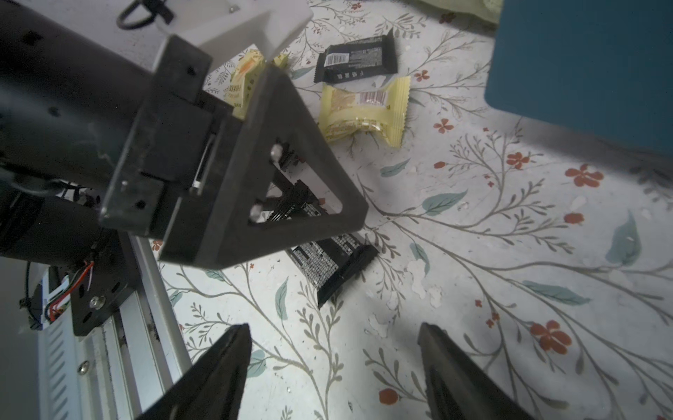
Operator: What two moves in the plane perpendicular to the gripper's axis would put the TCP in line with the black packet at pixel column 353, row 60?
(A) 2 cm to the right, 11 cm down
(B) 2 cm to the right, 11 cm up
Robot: (B)
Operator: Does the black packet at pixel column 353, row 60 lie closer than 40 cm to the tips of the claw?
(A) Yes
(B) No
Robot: (A)
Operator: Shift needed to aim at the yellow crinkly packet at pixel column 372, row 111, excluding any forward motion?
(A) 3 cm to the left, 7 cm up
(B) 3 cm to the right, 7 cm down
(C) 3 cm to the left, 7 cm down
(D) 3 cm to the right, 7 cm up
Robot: (D)
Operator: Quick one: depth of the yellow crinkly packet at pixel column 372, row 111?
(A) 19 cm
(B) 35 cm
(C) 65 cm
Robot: (A)
